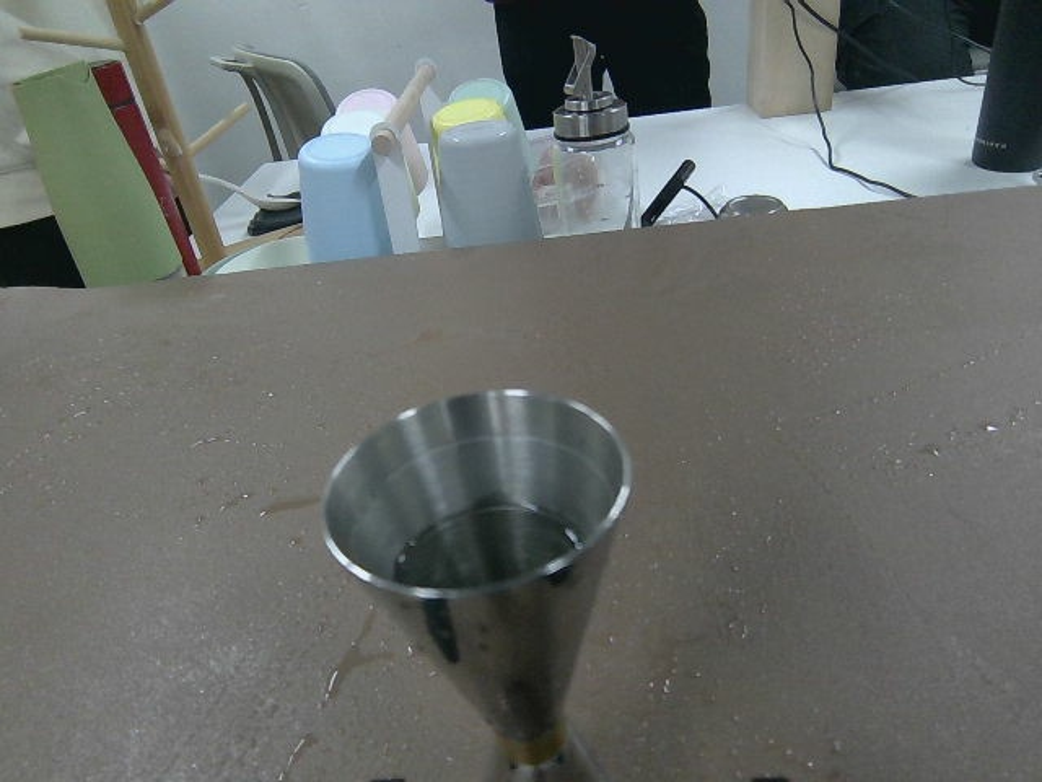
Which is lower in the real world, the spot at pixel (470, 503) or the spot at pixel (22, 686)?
the spot at pixel (22, 686)

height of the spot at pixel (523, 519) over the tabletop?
9.3 centimeters

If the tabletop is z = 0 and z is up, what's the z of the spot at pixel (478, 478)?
10.1 centimeters

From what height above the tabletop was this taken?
18.8 centimeters

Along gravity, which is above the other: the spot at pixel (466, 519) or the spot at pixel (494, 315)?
the spot at pixel (466, 519)

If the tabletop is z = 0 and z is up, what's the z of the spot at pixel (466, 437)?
10.8 centimeters

